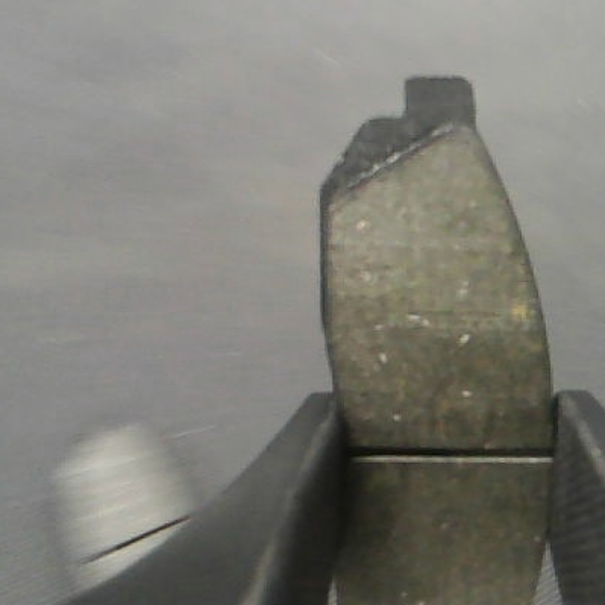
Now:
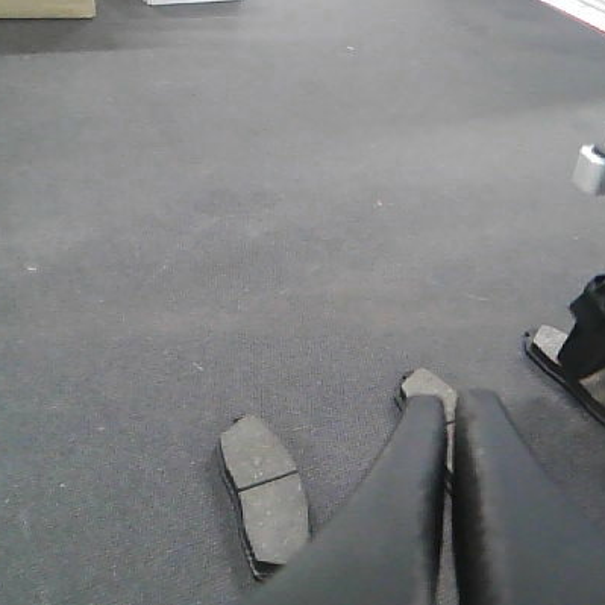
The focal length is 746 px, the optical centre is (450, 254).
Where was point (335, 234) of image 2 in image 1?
[267, 108]
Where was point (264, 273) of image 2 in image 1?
[167, 175]
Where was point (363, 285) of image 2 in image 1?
[300, 191]
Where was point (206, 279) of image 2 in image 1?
[87, 188]
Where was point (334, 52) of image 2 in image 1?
out of view
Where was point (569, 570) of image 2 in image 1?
on the gripper
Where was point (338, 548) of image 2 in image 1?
on the gripper
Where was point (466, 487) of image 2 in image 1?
on the gripper
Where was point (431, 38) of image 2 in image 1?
out of view
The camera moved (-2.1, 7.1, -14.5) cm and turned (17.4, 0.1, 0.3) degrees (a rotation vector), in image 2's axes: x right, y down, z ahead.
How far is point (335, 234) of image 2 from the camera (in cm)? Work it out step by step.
Match in image 1: (267, 108)
Lens distortion: small
With the camera's turn undone = (267, 108) rotated by (-17.4, -0.1, -0.3) degrees = (268, 338)
Parallax in y = 338 − 234 = 104 px
Pixels from centre = 338 − 254 = 84 px
Depth = (focal length × move down − pixels from centre × move ahead) / parallax = (746 × 7.1 − 84 × (-14.5)) / 104 = (5296.6 − (-1218)) / 104 = 6514.6 / 104 = 62.6 cm
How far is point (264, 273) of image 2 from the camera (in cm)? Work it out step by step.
Match in image 1: (167, 175)
Lens distortion: small
With the camera's turn undone = (167, 175) rotated by (-17.4, -0.1, -0.3) degrees = (162, 405)
Parallax in y = 405 − 273 = 132 px
Pixels from centre = 405 − 254 = 151 px
Depth = (focal length × move down − pixels from centre × move ahead) / parallax = (746 × 7.1 − 151 × (-14.5)) / 132 = (5296.6 − (-2189.5)) / 132 = 7486.1 / 132 = 56.7 cm
